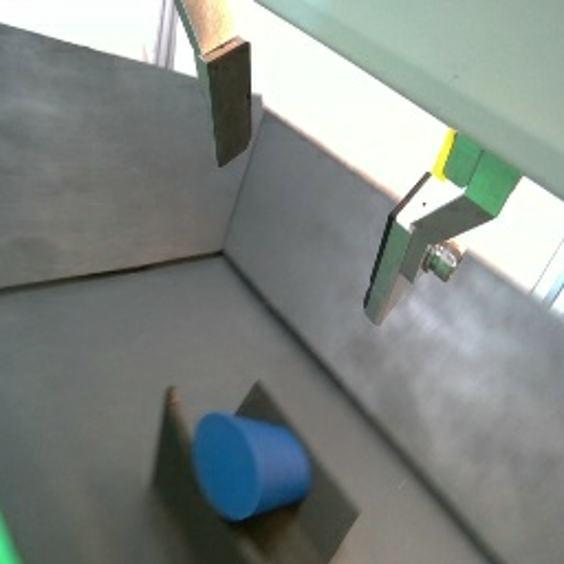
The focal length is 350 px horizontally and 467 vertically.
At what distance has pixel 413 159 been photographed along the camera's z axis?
0.547 m

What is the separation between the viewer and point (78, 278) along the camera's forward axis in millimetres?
386

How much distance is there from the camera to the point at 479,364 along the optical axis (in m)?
0.375

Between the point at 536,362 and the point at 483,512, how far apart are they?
13.2 centimetres

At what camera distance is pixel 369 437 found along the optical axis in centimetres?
37.6

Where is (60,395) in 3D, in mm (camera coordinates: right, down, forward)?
(-179, 69, 285)

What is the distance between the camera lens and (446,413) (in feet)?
1.201

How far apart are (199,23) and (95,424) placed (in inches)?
9.89

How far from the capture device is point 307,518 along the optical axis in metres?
0.270

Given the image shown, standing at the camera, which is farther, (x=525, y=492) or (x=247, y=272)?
(x=247, y=272)

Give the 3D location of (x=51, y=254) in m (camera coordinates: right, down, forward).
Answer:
(-0.237, -0.024, 0.363)

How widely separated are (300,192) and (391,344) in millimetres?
219

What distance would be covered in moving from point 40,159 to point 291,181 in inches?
12.81

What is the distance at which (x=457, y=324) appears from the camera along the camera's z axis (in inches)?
15.58

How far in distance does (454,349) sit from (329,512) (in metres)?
0.215

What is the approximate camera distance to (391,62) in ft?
0.241

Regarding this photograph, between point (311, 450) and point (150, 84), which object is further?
point (150, 84)

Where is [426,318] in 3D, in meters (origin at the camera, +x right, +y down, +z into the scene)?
(0.179, 0.030, 0.407)

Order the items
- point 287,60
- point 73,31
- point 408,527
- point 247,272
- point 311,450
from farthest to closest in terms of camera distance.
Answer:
point 73,31 > point 287,60 > point 247,272 > point 408,527 > point 311,450

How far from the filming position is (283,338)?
44.4cm

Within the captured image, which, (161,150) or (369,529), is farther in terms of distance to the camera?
(161,150)

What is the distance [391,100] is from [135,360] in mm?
474

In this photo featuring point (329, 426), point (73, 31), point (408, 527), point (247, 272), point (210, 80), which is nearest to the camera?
point (210, 80)
